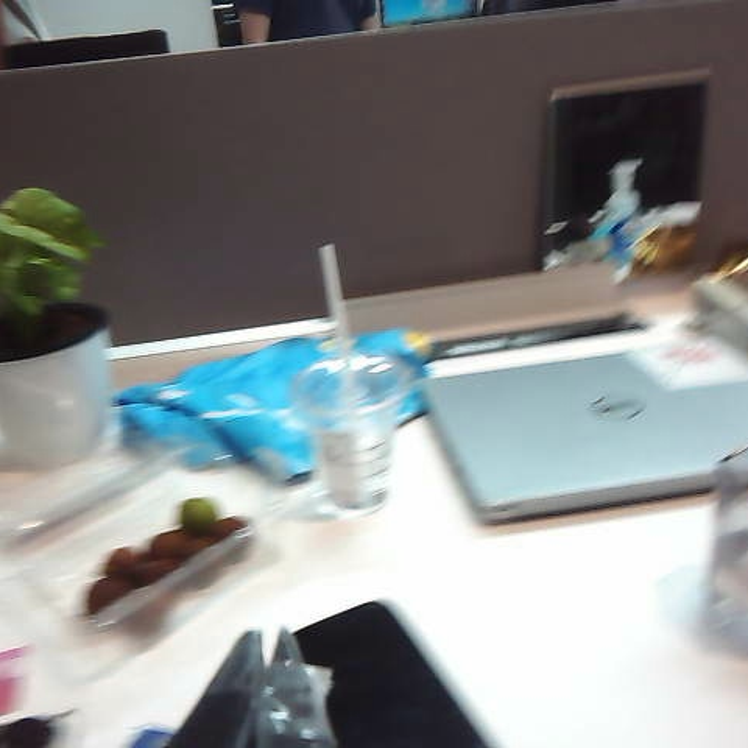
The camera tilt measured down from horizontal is 26 deg.
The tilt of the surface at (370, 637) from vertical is 89 deg.
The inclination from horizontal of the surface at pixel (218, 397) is 1 deg.
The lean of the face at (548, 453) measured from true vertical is 89 deg.
